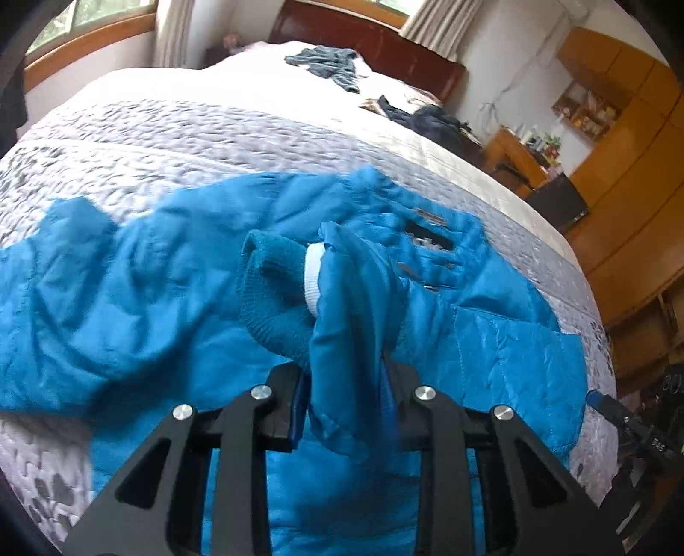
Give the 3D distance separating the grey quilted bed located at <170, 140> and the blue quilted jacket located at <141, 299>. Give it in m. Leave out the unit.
0.224
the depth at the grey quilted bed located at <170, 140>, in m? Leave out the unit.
0.230
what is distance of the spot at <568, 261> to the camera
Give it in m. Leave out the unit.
0.528
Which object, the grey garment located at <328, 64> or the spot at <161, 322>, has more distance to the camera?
grey garment located at <328, 64>
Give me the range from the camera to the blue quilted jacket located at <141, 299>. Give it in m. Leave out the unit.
0.124
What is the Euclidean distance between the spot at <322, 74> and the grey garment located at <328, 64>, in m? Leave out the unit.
0.138
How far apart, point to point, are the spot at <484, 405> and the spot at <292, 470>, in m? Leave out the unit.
0.154
